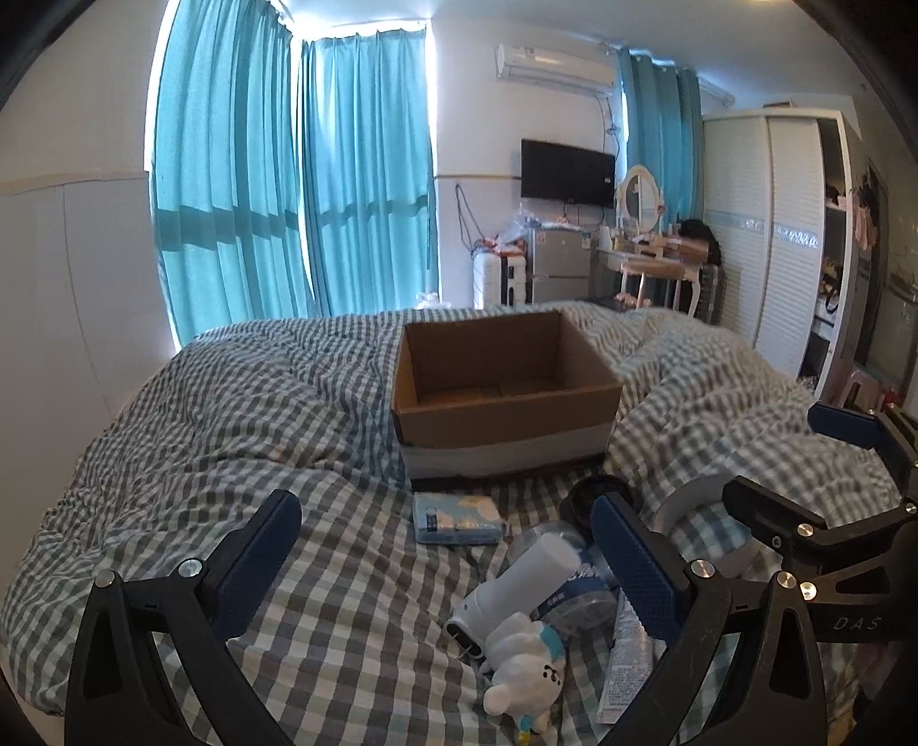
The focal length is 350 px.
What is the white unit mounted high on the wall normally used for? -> Cooling or heating the room
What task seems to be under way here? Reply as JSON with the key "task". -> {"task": "picking up the loose items on the bed and putting them in the open container"}
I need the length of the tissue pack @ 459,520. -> It's about 3.0 inches long.
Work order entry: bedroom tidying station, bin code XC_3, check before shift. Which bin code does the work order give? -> The work order gives the bin code XC_3.
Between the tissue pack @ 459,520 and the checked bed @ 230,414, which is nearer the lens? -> Pretty sure it's the tissue pack.
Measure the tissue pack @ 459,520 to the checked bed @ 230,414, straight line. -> They're about 10.7 inches apart.
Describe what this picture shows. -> Black gripper arms with blue pads reach over a checked bed holding an open cardboard box and a few small items, in a bedroom with teal curtains, a wall-mounted TV and a white wardrobe.
